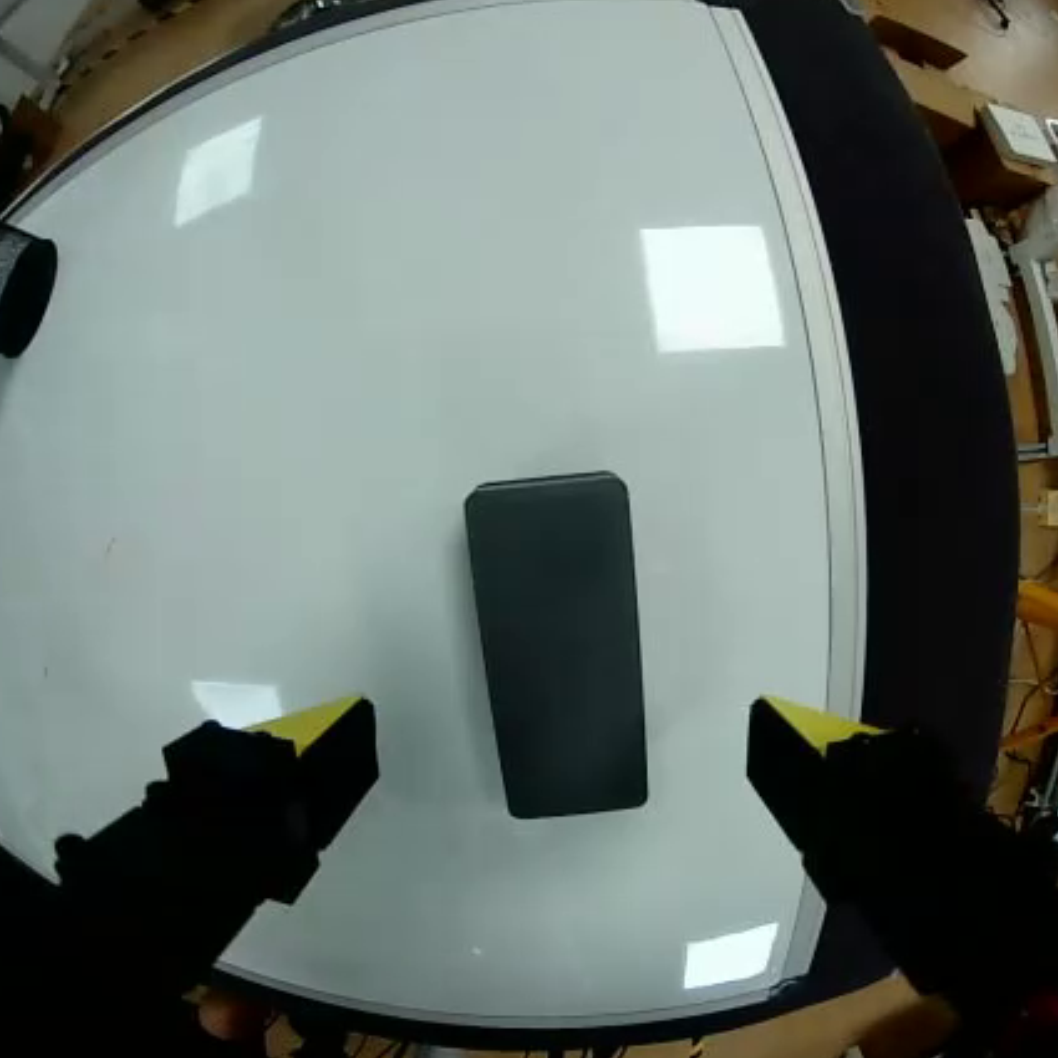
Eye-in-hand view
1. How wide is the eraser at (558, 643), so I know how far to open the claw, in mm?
46 mm
